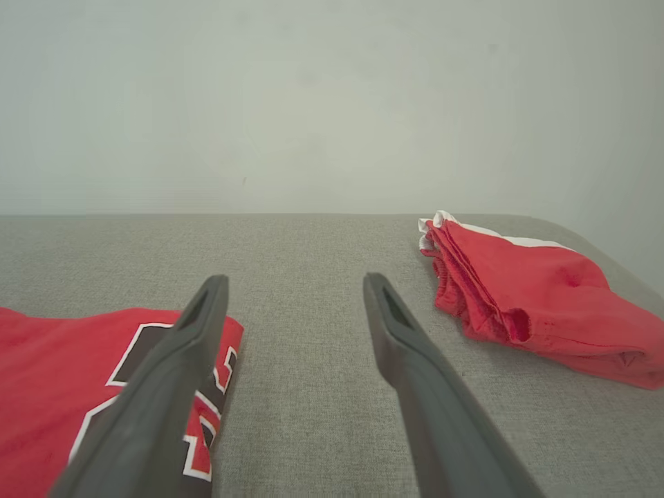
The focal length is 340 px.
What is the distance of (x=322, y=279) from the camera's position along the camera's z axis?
31.2 cm

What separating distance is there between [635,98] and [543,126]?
14.0 cm

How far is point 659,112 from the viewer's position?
0.560 metres

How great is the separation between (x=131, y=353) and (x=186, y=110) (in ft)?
1.550

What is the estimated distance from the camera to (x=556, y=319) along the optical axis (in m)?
0.209

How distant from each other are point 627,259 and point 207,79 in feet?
2.725

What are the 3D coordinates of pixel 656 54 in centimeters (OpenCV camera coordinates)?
(47.4, -28.4, 52.2)

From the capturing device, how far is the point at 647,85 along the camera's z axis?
0.542 metres

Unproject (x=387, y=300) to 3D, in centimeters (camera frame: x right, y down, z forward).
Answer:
(1.6, 1.5, 10.0)

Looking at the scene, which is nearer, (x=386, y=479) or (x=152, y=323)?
(x=386, y=479)

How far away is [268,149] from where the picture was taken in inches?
22.56

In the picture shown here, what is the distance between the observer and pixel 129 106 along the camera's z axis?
20.98 inches

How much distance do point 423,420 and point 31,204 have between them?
2.620 ft

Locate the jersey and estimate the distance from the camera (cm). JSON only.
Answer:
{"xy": [3, 387], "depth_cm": 16.3}

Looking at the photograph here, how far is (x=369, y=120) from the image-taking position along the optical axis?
1.830ft

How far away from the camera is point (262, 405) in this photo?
0.650ft

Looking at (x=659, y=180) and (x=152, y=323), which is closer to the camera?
(x=152, y=323)

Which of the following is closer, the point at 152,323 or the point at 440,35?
the point at 152,323
